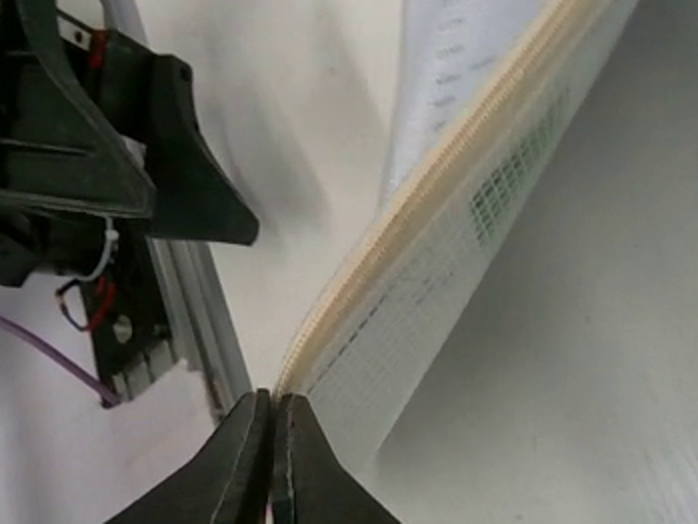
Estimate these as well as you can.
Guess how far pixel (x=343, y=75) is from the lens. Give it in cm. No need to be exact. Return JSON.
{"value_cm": 42}

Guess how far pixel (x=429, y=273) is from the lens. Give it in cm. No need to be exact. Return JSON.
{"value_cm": 17}

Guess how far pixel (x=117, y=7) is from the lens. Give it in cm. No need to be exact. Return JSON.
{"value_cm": 60}

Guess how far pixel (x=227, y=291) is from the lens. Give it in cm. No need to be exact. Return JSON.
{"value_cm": 48}

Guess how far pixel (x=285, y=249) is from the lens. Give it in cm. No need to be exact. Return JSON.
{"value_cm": 45}

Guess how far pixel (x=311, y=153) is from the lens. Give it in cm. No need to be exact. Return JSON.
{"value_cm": 44}

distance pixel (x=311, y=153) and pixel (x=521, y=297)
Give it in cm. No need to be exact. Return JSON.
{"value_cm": 15}

